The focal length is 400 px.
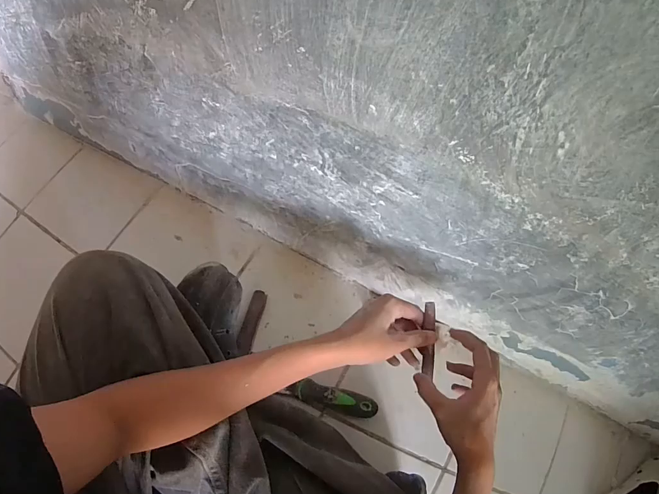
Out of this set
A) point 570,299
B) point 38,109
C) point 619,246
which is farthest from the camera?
point 38,109

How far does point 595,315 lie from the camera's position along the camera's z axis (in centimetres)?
39.3

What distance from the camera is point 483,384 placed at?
33.7cm

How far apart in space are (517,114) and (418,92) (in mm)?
81

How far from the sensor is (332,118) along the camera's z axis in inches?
13.97

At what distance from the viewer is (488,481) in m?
0.289

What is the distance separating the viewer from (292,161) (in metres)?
0.436

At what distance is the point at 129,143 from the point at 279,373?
0.467m

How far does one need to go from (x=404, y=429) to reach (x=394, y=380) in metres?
0.074

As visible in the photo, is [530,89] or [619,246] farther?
[619,246]

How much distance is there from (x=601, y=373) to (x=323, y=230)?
0.483 m

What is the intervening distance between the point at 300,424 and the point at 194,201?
39.1 centimetres

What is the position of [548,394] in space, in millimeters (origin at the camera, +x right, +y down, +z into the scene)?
(392, 251, 574)

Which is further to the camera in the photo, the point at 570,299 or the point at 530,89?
the point at 570,299

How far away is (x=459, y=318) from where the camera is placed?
0.545 metres

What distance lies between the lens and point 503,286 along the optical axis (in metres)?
0.441

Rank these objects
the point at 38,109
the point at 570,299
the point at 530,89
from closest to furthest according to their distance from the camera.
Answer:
the point at 530,89
the point at 570,299
the point at 38,109

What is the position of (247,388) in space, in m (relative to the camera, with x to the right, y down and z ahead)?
(-0.065, 0.119, 0.310)

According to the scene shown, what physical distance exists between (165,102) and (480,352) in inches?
18.27

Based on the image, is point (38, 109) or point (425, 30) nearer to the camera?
point (425, 30)

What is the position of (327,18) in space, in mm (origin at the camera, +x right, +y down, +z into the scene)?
(5, -173, 265)

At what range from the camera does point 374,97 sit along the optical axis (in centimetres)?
31.3

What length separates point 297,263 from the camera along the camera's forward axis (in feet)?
1.974
